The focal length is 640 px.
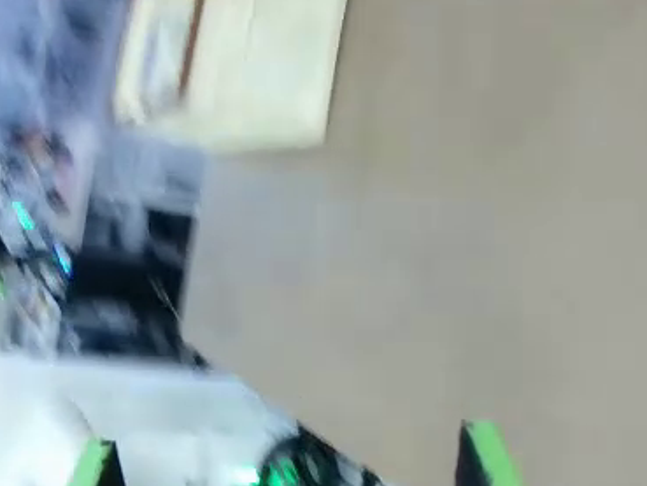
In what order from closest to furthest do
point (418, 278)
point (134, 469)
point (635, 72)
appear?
point (635, 72) → point (418, 278) → point (134, 469)

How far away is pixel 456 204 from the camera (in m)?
0.605

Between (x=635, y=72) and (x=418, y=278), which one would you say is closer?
(x=635, y=72)

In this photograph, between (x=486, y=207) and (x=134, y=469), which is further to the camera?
(x=134, y=469)

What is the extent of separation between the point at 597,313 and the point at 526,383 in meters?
0.087

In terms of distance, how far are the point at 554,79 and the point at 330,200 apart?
34.8 cm

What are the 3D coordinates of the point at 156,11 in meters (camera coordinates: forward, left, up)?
(0.784, 0.212, 0.307)

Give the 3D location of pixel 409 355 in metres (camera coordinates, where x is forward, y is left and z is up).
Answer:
(0.632, -0.088, -0.112)

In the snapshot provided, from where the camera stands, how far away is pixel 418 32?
68.0cm

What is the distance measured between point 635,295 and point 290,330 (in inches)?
19.09

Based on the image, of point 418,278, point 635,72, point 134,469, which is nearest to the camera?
point 635,72

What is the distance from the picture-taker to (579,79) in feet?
1.611

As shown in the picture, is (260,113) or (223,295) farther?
(223,295)

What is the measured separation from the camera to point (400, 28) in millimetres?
709

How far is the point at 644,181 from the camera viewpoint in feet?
1.420

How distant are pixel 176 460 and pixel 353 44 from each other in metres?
0.648

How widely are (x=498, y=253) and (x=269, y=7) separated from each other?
0.387 m

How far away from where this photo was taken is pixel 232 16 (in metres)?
0.672

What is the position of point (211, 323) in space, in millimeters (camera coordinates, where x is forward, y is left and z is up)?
(1014, 179, -131)

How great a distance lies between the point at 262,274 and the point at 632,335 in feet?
1.882

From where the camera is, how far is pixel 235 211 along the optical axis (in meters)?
0.993

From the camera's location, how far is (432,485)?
0.578 metres

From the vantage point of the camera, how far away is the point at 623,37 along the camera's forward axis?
45.2 centimetres
